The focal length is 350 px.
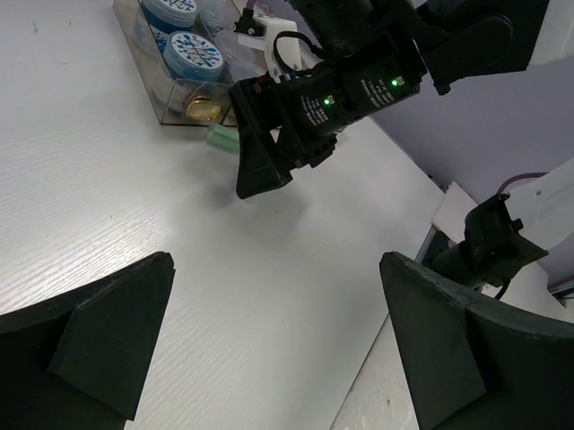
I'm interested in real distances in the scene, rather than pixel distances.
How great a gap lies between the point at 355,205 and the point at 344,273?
125 mm

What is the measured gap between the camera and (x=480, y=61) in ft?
0.800

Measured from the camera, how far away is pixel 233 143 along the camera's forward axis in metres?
0.433

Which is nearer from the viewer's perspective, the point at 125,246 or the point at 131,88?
the point at 125,246

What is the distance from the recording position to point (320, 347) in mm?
349

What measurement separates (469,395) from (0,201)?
0.331 metres

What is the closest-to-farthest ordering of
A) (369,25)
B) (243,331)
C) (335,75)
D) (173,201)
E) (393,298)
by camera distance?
(393,298) < (369,25) < (335,75) < (243,331) < (173,201)

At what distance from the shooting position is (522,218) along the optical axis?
1.279 ft

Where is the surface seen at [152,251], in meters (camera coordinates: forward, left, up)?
(0.312, 0.122, -0.028)

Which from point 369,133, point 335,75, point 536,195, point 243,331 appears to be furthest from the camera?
point 369,133

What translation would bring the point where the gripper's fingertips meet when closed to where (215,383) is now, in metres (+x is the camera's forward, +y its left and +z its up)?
(0.130, 0.053, -0.115)

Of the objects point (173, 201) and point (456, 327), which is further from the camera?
point (173, 201)

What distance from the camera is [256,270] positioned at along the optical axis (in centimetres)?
35.9

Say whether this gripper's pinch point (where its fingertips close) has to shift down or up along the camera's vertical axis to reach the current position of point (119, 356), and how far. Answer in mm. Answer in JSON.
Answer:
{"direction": "down", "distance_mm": 25}

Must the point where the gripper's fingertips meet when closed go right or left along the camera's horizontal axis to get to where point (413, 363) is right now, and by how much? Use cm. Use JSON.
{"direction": "right", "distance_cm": 4.6}

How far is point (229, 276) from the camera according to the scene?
1.112ft

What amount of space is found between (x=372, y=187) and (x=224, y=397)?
0.388 meters

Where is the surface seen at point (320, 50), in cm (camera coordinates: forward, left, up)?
(27.8, -2.5, 13.5)

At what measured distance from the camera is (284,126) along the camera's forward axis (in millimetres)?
321

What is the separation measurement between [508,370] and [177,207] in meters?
0.327

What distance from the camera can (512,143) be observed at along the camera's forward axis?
0.642 meters

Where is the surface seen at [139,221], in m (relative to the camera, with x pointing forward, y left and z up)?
(0.321, 0.138, -0.001)

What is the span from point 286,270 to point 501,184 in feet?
1.754

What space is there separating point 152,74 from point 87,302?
14.64 inches

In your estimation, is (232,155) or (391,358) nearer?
(391,358)

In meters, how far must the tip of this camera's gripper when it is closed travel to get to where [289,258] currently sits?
0.242

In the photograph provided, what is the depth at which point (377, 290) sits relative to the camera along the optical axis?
435 millimetres
